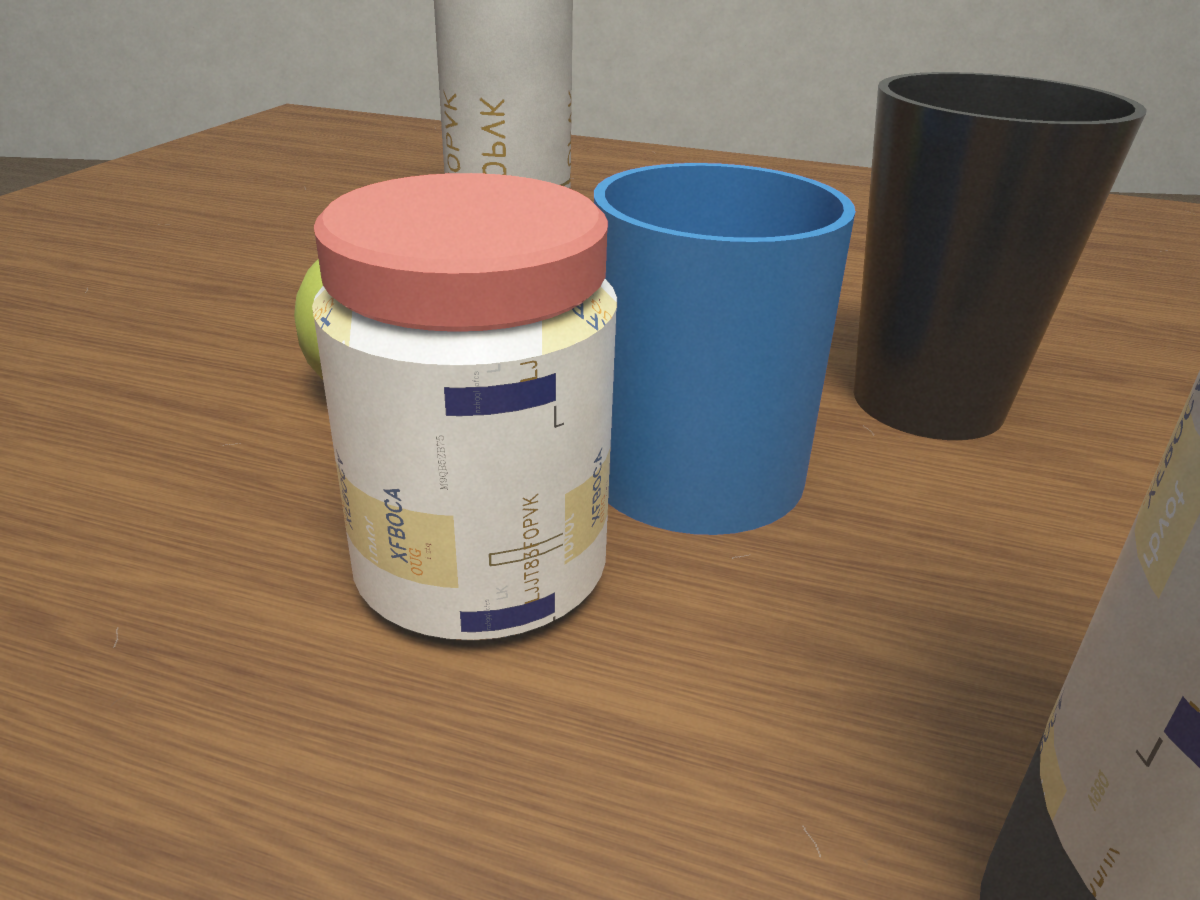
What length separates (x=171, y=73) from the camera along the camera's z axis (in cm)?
327.1

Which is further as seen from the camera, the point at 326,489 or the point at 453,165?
the point at 453,165

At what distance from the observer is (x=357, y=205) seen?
0.20m

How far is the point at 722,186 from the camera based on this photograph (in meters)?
0.28

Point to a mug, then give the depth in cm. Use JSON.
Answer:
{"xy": [718, 339], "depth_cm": 23.2}

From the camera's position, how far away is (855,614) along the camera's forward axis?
23.8 centimetres

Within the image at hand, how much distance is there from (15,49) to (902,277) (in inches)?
154.27

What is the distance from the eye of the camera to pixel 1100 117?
0.29m

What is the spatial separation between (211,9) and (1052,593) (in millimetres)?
3630

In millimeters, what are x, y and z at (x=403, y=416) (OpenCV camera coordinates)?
(-41, -7, 186)

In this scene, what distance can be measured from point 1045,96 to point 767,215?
113mm

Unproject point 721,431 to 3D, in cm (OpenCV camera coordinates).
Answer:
(3.3, -0.5, 24.6)

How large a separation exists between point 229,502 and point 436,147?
1.395 feet

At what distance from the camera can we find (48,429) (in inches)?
11.95

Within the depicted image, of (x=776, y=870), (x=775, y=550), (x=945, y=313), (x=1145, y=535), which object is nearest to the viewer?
(x=1145, y=535)

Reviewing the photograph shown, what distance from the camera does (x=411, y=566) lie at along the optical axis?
0.683 ft

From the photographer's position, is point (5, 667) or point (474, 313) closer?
point (474, 313)

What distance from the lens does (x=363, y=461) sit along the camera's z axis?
0.652 ft
